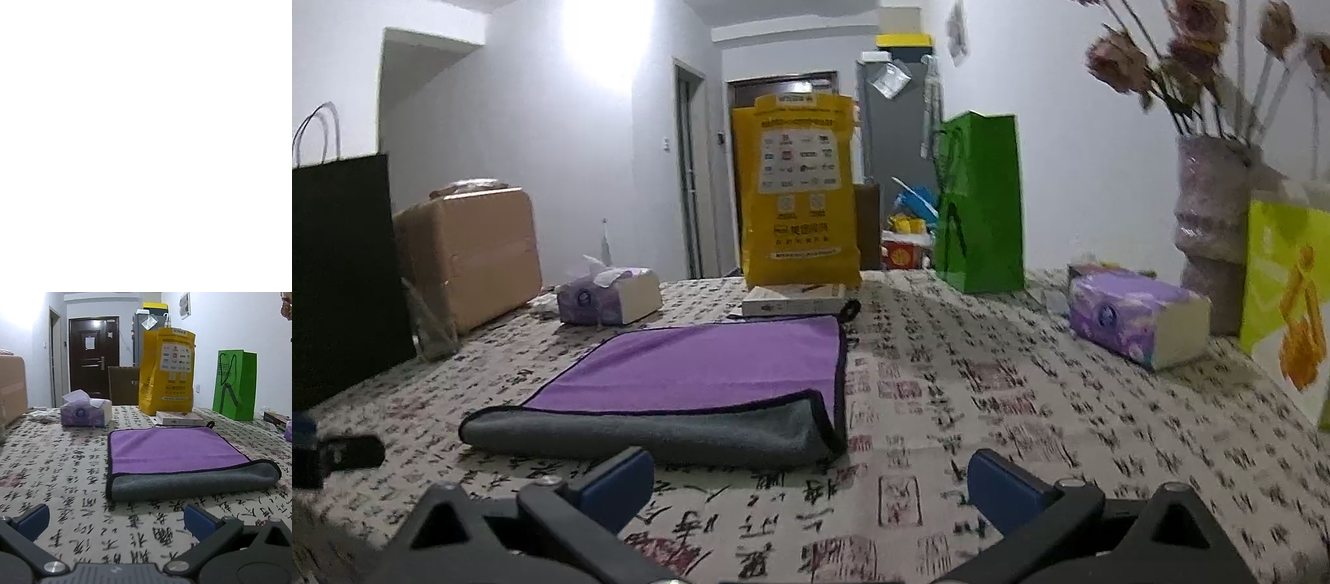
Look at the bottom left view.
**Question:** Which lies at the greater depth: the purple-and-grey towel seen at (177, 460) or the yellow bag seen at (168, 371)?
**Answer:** The yellow bag

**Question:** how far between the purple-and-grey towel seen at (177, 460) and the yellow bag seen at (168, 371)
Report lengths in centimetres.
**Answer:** 37.7 cm

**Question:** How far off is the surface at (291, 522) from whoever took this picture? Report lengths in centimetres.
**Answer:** 22.0 cm

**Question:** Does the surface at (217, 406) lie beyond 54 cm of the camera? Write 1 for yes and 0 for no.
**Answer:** 1

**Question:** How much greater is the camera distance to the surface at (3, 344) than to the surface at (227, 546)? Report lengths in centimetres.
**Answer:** 204.2 cm

